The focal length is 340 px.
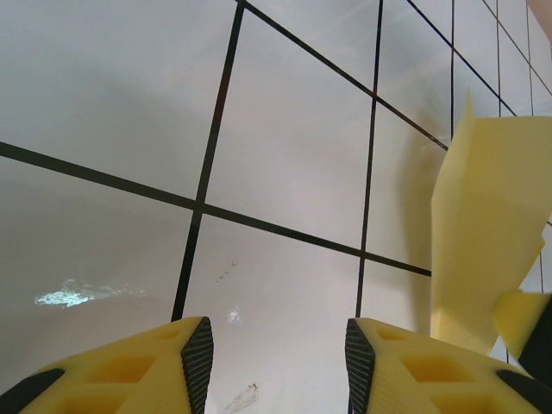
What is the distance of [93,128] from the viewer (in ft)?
0.371

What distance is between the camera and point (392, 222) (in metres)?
0.209

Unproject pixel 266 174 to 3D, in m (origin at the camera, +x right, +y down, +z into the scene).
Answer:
(-0.003, -0.016, 0.155)

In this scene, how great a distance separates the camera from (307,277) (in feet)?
0.533

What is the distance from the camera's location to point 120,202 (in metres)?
0.115

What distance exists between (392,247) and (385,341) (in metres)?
0.139

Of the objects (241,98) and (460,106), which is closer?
(241,98)

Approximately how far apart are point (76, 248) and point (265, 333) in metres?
0.080

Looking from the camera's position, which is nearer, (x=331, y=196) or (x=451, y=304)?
(x=331, y=196)

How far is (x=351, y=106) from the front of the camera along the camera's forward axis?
0.198 metres

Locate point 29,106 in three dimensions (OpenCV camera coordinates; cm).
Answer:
(-7.5, -3.1, 10.3)

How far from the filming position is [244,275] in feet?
0.465

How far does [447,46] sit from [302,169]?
21.6 cm

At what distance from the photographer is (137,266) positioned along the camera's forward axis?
116mm

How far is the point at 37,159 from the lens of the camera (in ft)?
0.336

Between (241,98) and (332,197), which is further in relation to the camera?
(332,197)

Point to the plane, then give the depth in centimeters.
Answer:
[487, 234], 19.7 centimeters

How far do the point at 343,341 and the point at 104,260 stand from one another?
0.395 ft
